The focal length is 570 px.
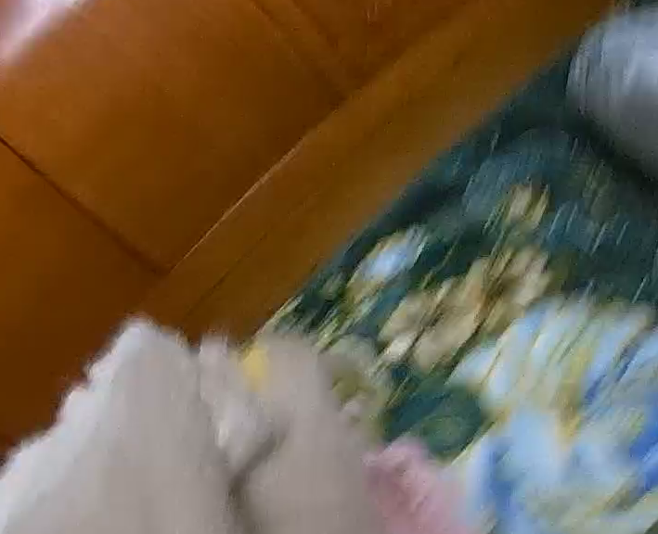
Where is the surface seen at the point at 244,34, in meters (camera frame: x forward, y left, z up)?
(0.554, 0.084, 0.245)

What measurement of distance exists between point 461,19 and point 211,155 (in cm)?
33.3

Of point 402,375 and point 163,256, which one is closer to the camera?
point 402,375

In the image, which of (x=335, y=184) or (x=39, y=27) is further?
(x=335, y=184)

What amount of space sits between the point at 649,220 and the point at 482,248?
15.3 centimetres

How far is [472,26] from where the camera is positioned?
637 mm

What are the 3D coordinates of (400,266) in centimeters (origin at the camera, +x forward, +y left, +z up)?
(55.8, -6.9, 0.1)

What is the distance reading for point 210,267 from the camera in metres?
0.615

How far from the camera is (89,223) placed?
0.550 metres

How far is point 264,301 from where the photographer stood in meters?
0.651

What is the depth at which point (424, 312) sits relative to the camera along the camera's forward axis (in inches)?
19.36

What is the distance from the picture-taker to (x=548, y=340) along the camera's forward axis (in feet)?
1.284

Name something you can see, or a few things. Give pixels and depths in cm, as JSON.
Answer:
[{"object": "bedspread", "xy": [611, 378], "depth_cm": 34.0}]

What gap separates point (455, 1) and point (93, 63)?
0.401 meters

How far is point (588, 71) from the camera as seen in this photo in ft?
1.449

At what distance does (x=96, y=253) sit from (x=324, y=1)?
35.6 cm

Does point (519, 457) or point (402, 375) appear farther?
point (402, 375)

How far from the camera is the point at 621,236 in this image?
16.35 inches
